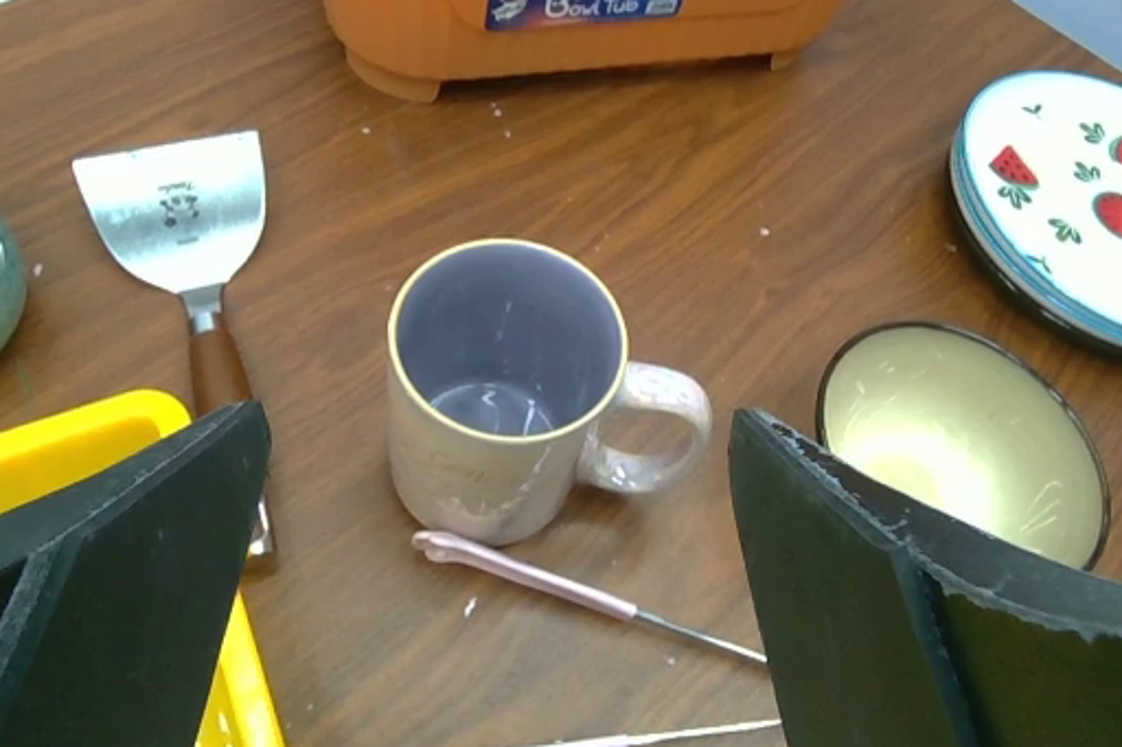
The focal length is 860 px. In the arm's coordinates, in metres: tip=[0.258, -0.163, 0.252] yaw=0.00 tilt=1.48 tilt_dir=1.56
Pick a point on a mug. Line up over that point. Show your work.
Mug: at (507, 334)
Spot straight below the gripper: (450, 703)
Offset right in the image ≈ 0.015 m
Offset up in the image ≈ 0.135 m
Image right, in the arm's axes = (cos(yaw), sin(yaw)) = (cos(0.00), sin(0.00)) = (1.000, 0.000)
Image up, in the arm's axes = (-sin(yaw), cos(yaw)) = (0.000, 1.000)
Move = offset right * image right + offset up * image up = 0.015 * (1.000, 0.000) + 0.135 * (0.000, 1.000) = (0.015, 0.135) m
Target = tip + move = (0.258, -0.163) + (0.015, 0.135) = (0.273, -0.028) m
Length of the move = sqrt(0.015^2 + 0.135^2) = 0.136 m
Lined up before moving (within 0.02 m)? 0.136 >= 0.02, so no
